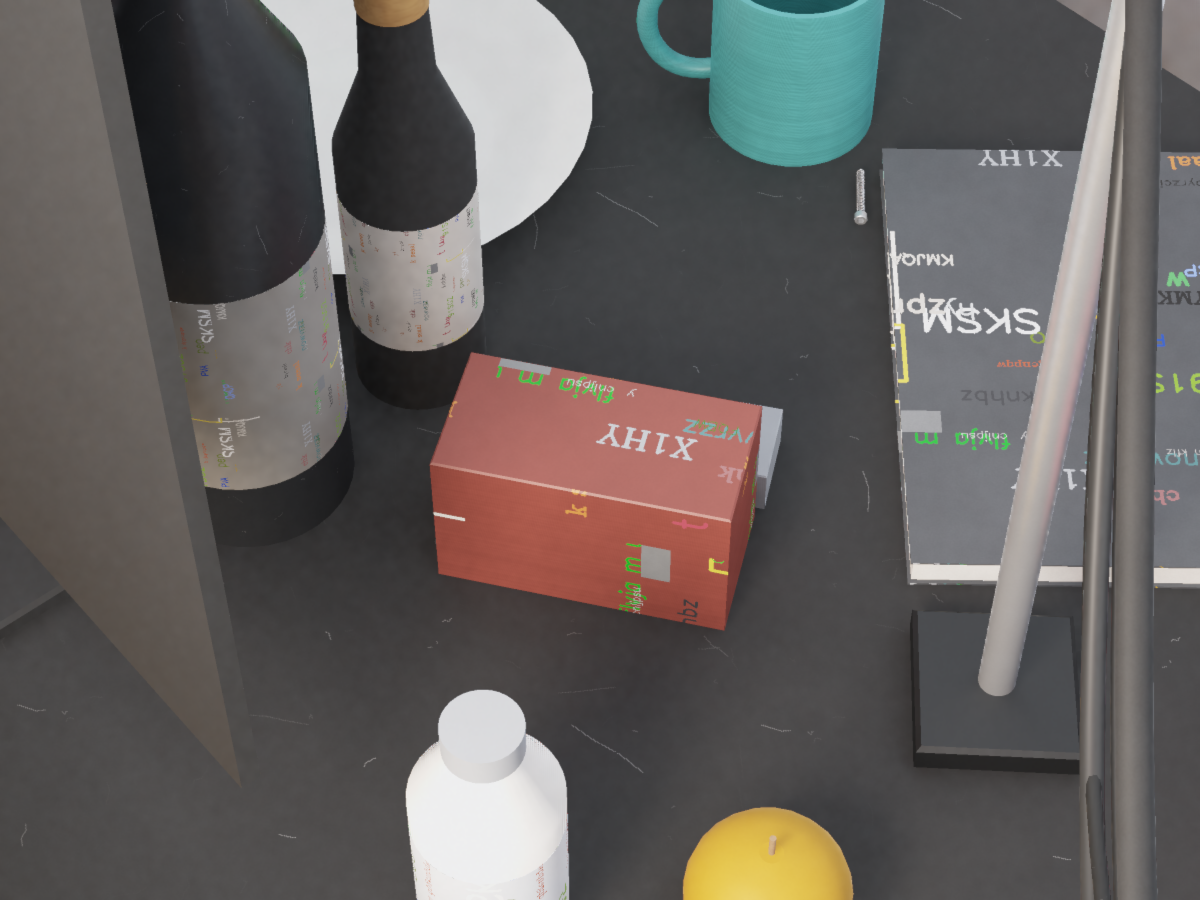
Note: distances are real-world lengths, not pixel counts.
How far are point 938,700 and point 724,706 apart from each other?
0.088 metres

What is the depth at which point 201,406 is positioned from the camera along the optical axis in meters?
1.046

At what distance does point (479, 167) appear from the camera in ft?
4.129

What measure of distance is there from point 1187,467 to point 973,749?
0.179 m

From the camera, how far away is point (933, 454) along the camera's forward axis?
1.130 meters

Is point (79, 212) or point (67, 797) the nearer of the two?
point (79, 212)

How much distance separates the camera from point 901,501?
1133 mm

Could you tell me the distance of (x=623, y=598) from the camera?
3.572ft

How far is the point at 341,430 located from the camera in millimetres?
1106

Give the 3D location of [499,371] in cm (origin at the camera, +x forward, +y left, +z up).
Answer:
(108.1, 4.2, 3.3)

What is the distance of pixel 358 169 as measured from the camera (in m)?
1.060

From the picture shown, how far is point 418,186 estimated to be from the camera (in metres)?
1.059

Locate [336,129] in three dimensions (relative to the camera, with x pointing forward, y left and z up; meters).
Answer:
(1.072, 0.109, 0.133)

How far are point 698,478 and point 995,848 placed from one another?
0.188m

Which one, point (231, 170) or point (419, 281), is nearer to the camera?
point (231, 170)

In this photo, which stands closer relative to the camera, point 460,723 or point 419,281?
point 460,723

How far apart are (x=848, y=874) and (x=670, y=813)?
0.303 feet

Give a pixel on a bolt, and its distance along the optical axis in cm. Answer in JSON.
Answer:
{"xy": [860, 212], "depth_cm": 123.6}
